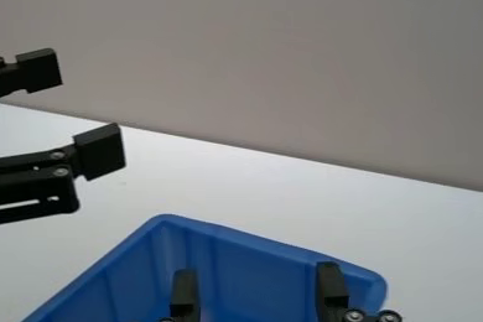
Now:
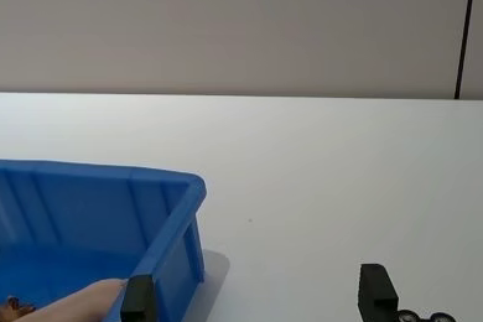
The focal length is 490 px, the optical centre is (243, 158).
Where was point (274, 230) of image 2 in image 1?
out of view
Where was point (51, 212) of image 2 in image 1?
[218, 275]
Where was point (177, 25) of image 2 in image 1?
[338, 99]
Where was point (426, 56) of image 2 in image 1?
out of view
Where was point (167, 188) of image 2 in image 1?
[346, 281]
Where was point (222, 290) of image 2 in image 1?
out of view
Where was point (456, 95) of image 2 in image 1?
out of view
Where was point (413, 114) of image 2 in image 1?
out of view
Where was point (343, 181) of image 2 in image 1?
out of view
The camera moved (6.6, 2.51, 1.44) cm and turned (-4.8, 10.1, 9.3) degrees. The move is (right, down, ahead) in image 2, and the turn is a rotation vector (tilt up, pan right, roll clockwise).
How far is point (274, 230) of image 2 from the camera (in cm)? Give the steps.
In image 1: out of view, so can't triangulate
Depth by eye ~ 36.1 cm
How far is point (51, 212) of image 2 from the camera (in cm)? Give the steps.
In image 1: (218, 275)
Lens distortion: small
With the camera's turn undone = (218, 275) rotated by (4.8, -10.1, -9.3) degrees = (147, 244)
Disparity in x = 147 - 51 = 96 px
Pixels from centre = 147 - 243 = -96 px
Depth = (focal length * move right - pixels from centre * move ahead) / disparity = (490 * 6.6 - (-96) * 1.44) / 96 = (3234 - (-138.24)) / 96 = 3372.24 / 96 = 35.1 cm
